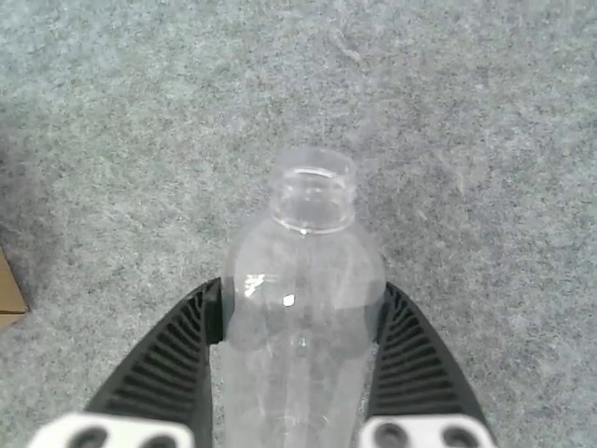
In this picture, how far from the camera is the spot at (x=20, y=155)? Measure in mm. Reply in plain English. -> From the viewpoint of this photo, the spot at (x=20, y=155) is 241 millimetres away.
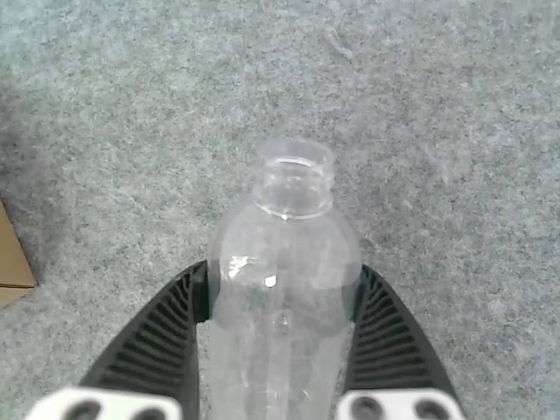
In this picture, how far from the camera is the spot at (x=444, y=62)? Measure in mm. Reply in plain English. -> From the viewpoint of this photo, the spot at (x=444, y=62) is 247 millimetres away.
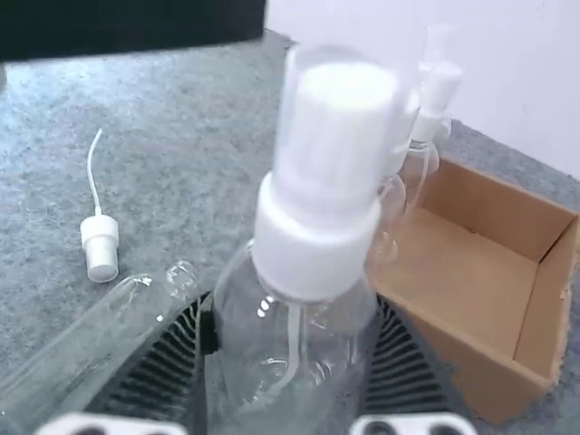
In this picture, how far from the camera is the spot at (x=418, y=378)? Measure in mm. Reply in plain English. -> From the viewpoint of this photo, the spot at (x=418, y=378) is 88 millimetres away.
